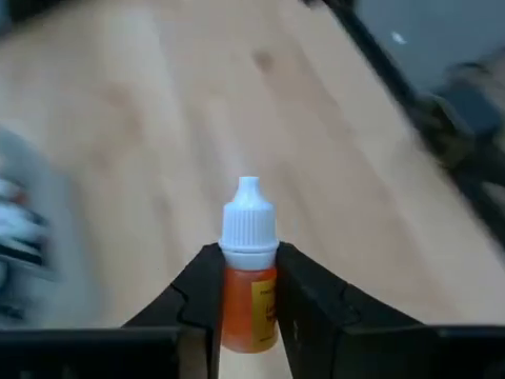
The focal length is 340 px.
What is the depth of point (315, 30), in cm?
35.3
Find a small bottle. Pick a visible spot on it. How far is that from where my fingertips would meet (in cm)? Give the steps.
Where the fingertips would meet: at (243, 252), depth: about 11.0 cm
Small bottle: at (247, 242), depth: about 9.3 cm
Forward = object depth - fingertip depth = 9.3 - 11.0 = -1.7 cm
Right of the fingertips: about 0.0 cm
Down from the fingertips: about -0.6 cm
Straight-line distance = sqrt(forward^2 + right^2 + down^2) = sqrt((-1.7)^2 + 0.0^2 + (-0.6)^2) = 1.8 cm
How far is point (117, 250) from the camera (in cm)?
31.4
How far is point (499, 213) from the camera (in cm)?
24.1
